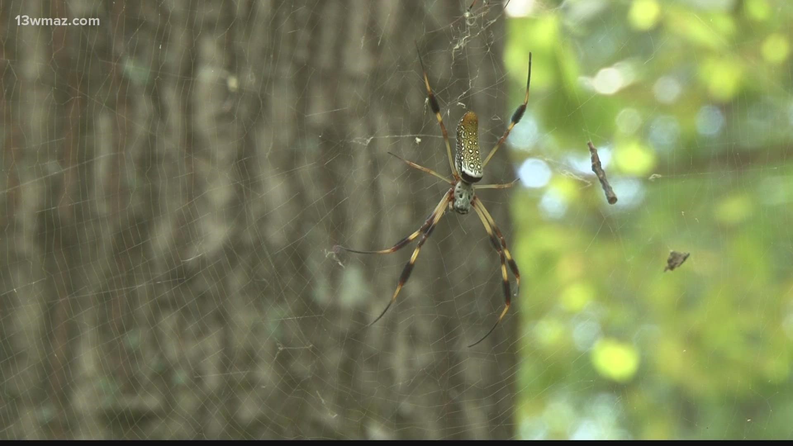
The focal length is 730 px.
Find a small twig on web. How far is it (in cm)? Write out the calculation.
Location: (601, 174)
Opposite edges: (587, 141), (613, 203)
Span in the image = √((613 - 587)² + (203 - 141)²) = 67 px
Physical span ≈ 2.4 cm
Distance from the camera = focal length × physical span / span in the image = 730 × 2.4 / 67 = 26.1 cm
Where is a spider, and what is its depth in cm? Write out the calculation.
Location: (461, 193)
Opposite edges: (468, 345), (530, 55)
Span in the image = √((530 - 468)² + (345 - 55)²) = 297 px
Physical span ≈ 10.1 cm
Distance from the camera = focal length × physical span / span in the image = 730 × 10.1 / 297 = 24.8 cm
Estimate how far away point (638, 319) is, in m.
0.303
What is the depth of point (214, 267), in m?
0.214
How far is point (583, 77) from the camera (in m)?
0.295
